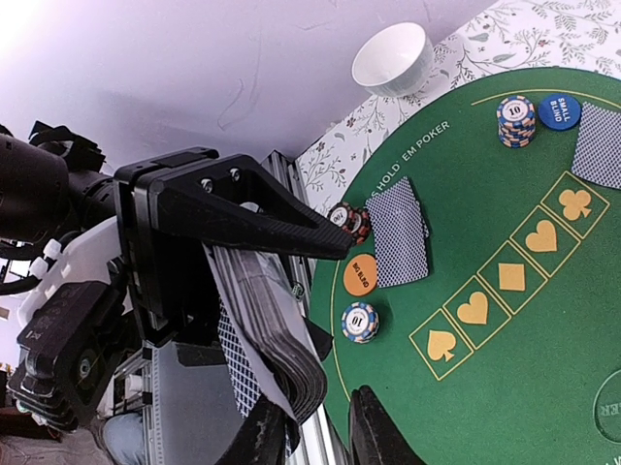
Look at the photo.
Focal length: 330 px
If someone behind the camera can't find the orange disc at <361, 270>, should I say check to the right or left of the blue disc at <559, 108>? left
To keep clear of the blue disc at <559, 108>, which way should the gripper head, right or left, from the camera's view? left
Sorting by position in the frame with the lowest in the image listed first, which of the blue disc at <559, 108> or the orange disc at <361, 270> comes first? the orange disc
